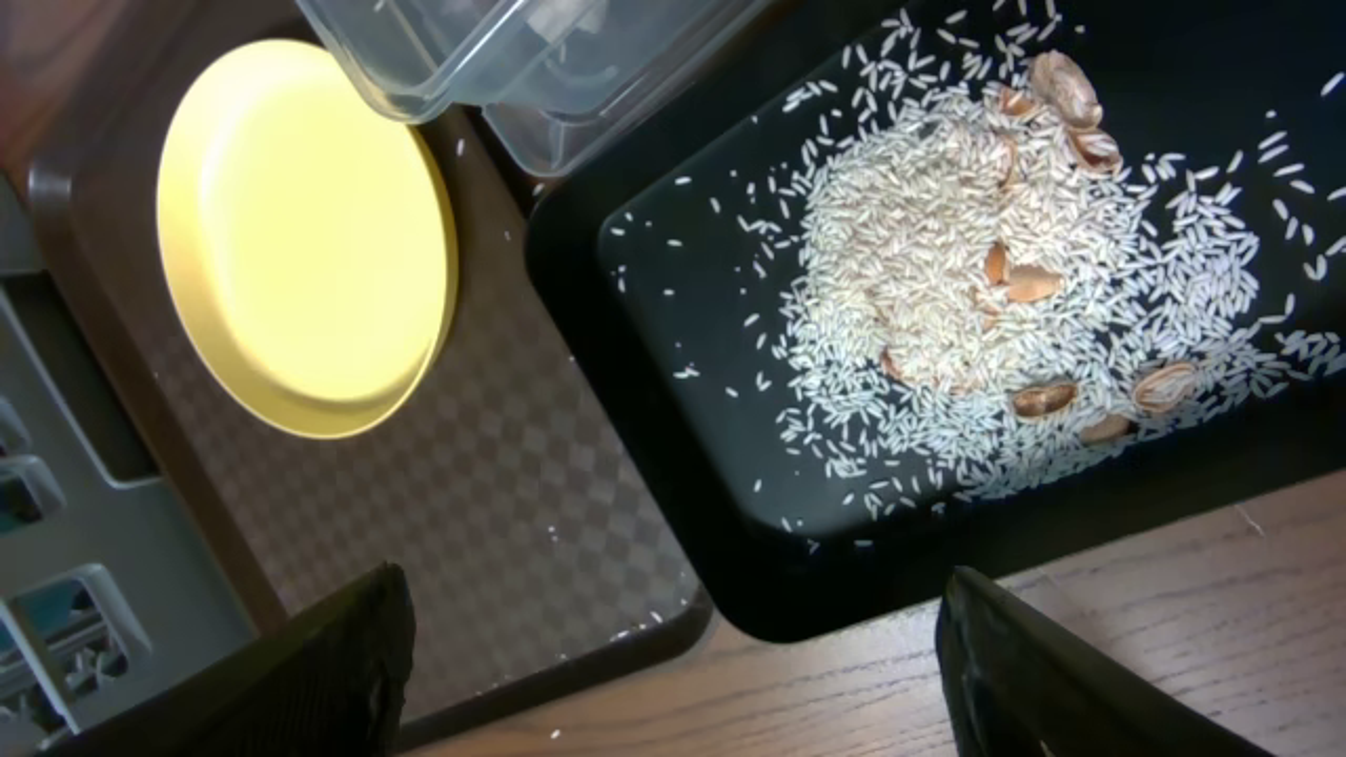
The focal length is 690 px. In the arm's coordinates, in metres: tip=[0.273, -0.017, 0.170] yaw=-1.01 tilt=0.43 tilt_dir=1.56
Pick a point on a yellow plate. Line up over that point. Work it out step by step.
Yellow plate: pixel (306, 213)
Going straight down, the gripper lands at: (839, 378)
Offset right in the picture ≈ -0.261 m
Offset up in the picture ≈ 0.064 m
Picture right, in the arm's axes = (cos(yaw), sin(yaw)) = (cos(-1.01), sin(-1.01)) = (0.532, -0.847)
Picture up, in the arm's axes = (-sin(yaw), cos(yaw)) = (0.847, 0.532)
Move = offset right × picture right + offset up × picture up = -0.261 × (0.532, -0.847) + 0.064 × (0.847, 0.532) = (-0.085, 0.255) m
Goal = tip + move = (0.273, -0.017) + (-0.085, 0.255) = (0.188, 0.238) m
Distance to move = √((-0.085)² + 0.255²) = 0.269 m
Lined up already (within 0.02 m)? 0.269 ≥ 0.02, so no
